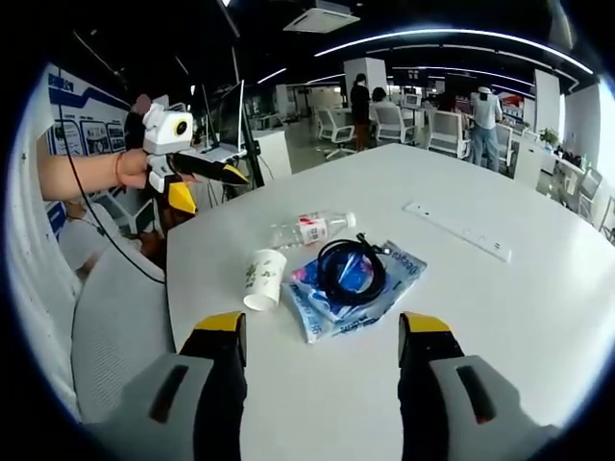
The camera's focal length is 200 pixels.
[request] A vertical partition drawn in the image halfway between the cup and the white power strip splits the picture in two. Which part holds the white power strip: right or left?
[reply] right
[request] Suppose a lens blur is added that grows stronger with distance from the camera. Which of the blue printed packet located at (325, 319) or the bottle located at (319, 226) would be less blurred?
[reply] the blue printed packet
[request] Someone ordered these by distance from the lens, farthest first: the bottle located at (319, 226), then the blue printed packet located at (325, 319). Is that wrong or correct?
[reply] correct
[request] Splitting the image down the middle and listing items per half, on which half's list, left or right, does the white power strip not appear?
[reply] left
